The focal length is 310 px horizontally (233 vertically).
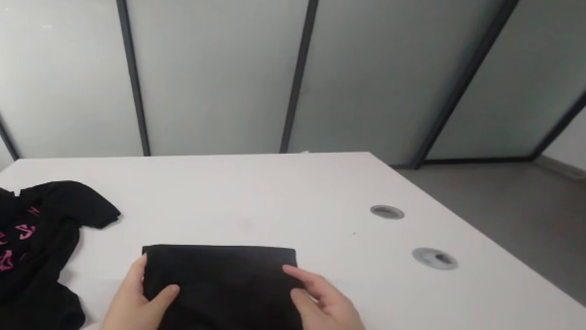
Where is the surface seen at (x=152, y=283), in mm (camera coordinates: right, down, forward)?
(-191, 224, 385)

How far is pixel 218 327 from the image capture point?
390 millimetres

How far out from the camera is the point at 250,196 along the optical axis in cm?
79.9

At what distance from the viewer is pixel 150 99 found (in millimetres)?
2004

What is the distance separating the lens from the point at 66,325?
0.34 m

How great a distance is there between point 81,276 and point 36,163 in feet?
2.15

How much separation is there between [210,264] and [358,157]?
782mm

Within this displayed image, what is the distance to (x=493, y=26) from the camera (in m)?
2.31

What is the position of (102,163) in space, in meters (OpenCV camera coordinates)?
(-0.588, -0.019, 0.862)

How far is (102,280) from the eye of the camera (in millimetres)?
446

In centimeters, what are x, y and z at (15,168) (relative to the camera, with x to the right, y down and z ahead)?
(-84.7, -0.2, 76.0)

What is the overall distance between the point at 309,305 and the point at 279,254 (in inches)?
4.04

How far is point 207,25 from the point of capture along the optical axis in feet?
5.95

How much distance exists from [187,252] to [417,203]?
24.69 inches

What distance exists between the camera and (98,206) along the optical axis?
630mm

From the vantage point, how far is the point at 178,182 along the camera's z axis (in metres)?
0.81
